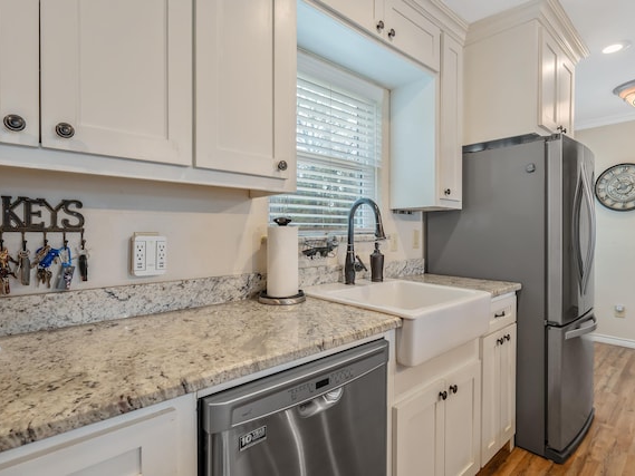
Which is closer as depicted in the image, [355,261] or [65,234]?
[65,234]

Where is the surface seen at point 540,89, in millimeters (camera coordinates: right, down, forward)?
(1282, -851, 1907)

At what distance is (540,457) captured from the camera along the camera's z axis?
1807 millimetres

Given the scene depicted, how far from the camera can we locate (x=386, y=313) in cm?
119

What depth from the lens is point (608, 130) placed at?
356 cm

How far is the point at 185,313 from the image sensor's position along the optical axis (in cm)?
119

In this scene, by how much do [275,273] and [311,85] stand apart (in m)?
1.05

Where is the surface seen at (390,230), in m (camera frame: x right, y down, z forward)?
(0.46, -0.05, 2.12)

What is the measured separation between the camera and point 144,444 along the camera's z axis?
66 cm

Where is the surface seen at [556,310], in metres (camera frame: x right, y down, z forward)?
(1.26, 0.38, 1.75)

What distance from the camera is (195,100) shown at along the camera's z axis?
1.01 m

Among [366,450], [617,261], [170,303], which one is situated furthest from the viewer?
[617,261]

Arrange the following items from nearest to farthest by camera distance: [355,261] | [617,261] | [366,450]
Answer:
[366,450] < [355,261] < [617,261]

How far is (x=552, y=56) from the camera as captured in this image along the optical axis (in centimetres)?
202

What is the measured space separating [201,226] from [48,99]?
0.61m

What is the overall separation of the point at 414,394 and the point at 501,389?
2.74ft

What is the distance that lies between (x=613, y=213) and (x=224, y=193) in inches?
162

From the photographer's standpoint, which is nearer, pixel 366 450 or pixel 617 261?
pixel 366 450

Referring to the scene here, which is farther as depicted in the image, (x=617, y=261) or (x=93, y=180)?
(x=617, y=261)

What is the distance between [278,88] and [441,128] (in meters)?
1.16

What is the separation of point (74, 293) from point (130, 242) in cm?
21

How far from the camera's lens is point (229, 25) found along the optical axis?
3.53 ft

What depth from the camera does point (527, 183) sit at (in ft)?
6.10
